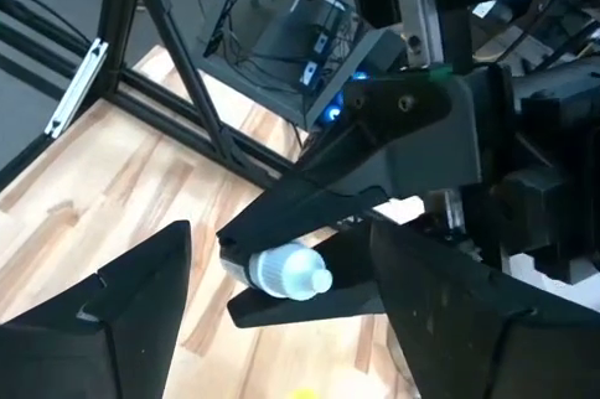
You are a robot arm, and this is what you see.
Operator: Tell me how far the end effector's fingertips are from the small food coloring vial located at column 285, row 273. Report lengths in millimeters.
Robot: 9
